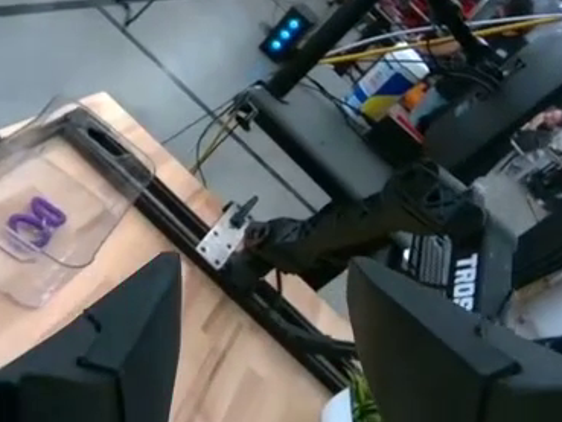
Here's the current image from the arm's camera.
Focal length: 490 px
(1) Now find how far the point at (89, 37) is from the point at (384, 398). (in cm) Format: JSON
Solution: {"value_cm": 295.2}
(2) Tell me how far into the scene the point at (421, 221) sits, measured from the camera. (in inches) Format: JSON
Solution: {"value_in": 20.4}
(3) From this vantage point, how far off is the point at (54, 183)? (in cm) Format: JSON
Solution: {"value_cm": 67.1}
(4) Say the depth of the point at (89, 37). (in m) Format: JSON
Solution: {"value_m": 2.638}
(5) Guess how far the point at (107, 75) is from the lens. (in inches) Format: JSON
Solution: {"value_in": 99.5}
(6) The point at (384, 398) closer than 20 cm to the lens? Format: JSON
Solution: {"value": true}
